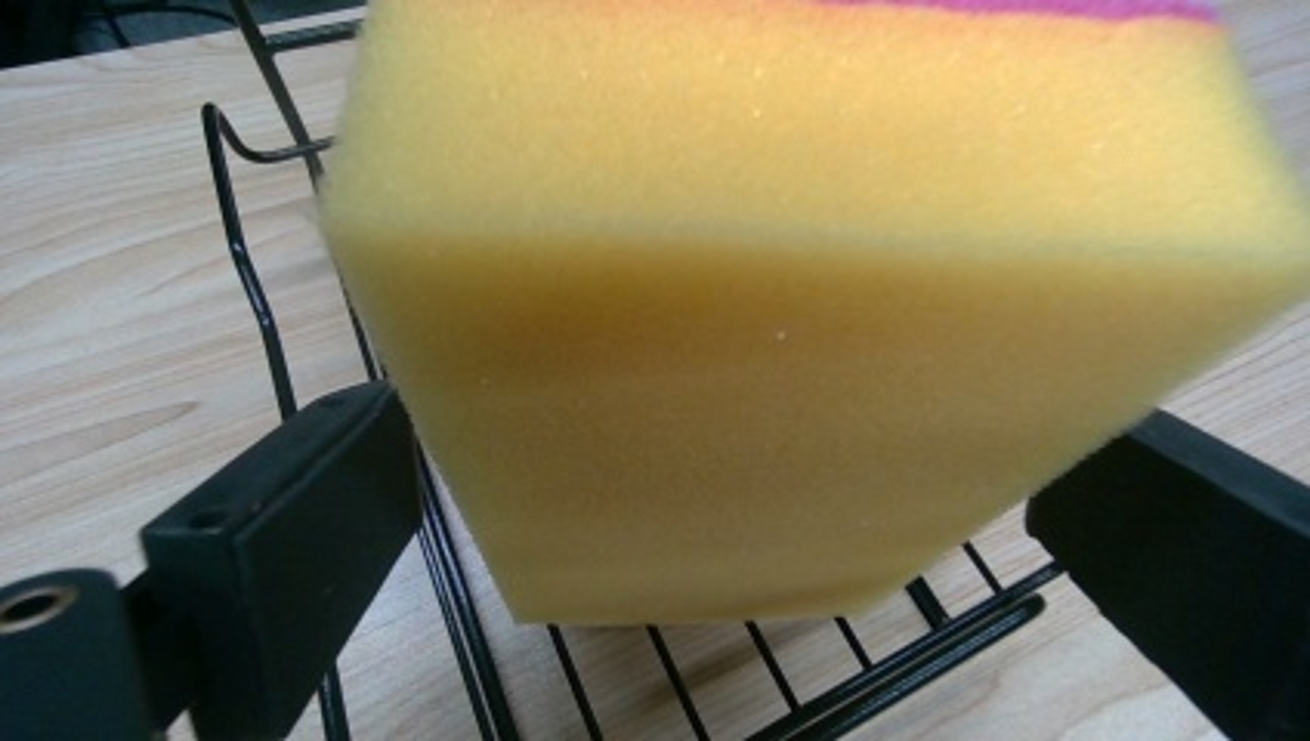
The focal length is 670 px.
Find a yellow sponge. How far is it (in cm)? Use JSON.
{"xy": [792, 254], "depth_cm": 3.7}
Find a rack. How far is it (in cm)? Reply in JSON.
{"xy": [829, 708], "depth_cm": 12.0}
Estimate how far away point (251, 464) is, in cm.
6.9
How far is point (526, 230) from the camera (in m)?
0.035
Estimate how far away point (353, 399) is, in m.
0.083
